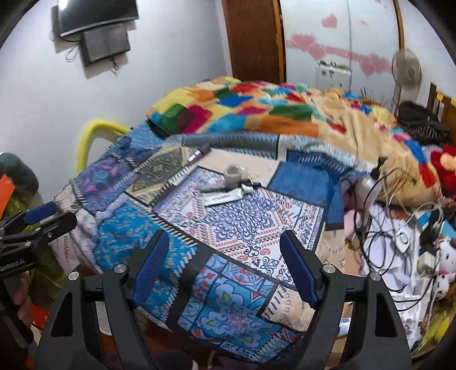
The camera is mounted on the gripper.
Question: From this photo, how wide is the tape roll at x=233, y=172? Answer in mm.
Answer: 36 millimetres

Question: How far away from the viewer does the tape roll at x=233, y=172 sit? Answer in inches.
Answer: 14.6 inches

